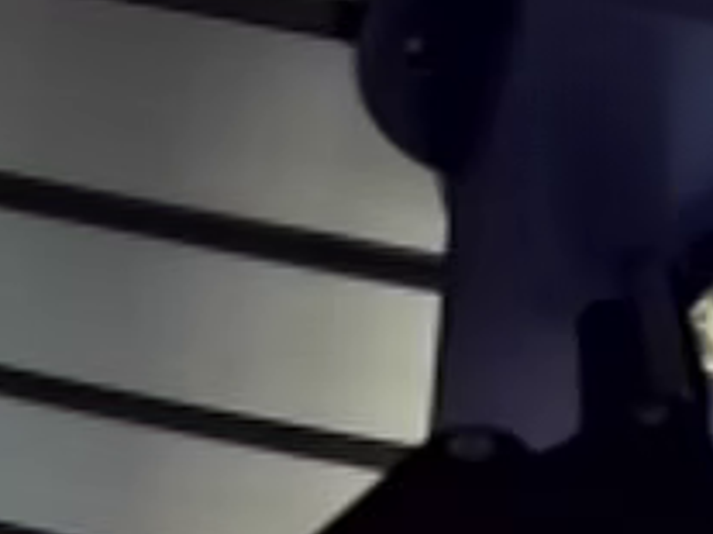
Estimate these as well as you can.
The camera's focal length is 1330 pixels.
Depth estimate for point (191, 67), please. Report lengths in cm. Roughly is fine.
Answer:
It's roughly 25 centimeters from the lens.
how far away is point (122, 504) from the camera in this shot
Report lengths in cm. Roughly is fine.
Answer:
Its depth is about 31 centimeters.
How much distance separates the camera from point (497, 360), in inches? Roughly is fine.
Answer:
Around 7 inches.
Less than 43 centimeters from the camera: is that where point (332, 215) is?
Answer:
Yes
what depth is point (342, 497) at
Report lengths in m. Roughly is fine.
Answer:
It's roughly 0.30 meters from the lens.
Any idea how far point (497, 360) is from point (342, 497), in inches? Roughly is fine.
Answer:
The distance is about 5 inches.
